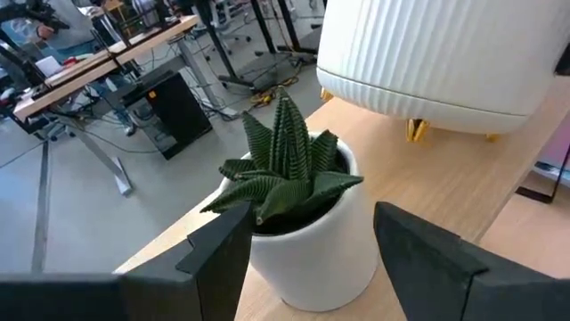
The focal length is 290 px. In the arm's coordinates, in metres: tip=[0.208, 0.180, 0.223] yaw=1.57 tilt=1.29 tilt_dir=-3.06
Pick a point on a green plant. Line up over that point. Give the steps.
Green plant: pixel (288, 179)
Where the gripper would land: (351, 315)
Offset right in the image: about -0.010 m
Offset up in the image: about 0.022 m
Image right, in the arm's axes = (cos(yaw), sin(yaw)) = (cos(1.57), sin(1.57)) = (0.001, 1.000)
Image up, in the arm's axes = (-sin(yaw), cos(yaw)) = (-1.000, 0.001)
Move = offset right * image right + offset up * image up = -0.010 * (0.001, 1.000) + 0.022 * (-1.000, 0.001) = (-0.022, -0.010) m
Target = tip + move = (0.208, 0.180) + (-0.022, -0.010) = (0.186, 0.170) m
Distance to move = sqrt((-0.022)^2 + (-0.010)^2) = 0.024 m
Already lined up (within 0.02 m)? 0.024 >= 0.02, so no
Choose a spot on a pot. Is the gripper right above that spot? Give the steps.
Pot: pixel (315, 262)
Where the gripper would land: (351, 315)
Offset right in the image: about -0.008 m
Offset up in the image: about 0.004 m
Image right, in the arm's axes = (cos(yaw), sin(yaw)) = (cos(1.57), sin(1.57)) = (0.001, 1.000)
Image up, in the arm's axes = (-sin(yaw), cos(yaw)) = (-1.000, 0.001)
Move = offset right * image right + offset up * image up = -0.008 * (0.001, 1.000) + 0.004 * (-1.000, 0.001) = (-0.004, -0.008) m
Target = tip + move = (0.208, 0.180) + (-0.004, -0.008) = (0.204, 0.172) m
Distance to move = sqrt((-0.004)^2 + (-0.008)^2) = 0.009 m
Lined up (within 0.02 m)? 0.009 < 0.02, so yes
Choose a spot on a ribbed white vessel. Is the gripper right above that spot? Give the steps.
Ribbed white vessel: pixel (443, 61)
Where the gripper would land: (351, 315)
Offset right in the image: about 0.076 m
Offset up in the image: about 0.068 m
Image right, in the arm's axes = (cos(yaw), sin(yaw)) = (cos(1.57), sin(1.57)) = (0.001, 1.000)
Image up, in the arm's axes = (-sin(yaw), cos(yaw)) = (-1.000, 0.001)
Move = offset right * image right + offset up * image up = 0.076 * (0.001, 1.000) + 0.068 * (-1.000, 0.001) = (-0.068, 0.076) m
Target = tip + move = (0.208, 0.180) + (-0.068, 0.076) = (0.140, 0.256) m
Distance to move = sqrt((-0.068)^2 + 0.076^2) = 0.102 m
Lined up (within 0.02 m)? 0.102 >= 0.02, so no
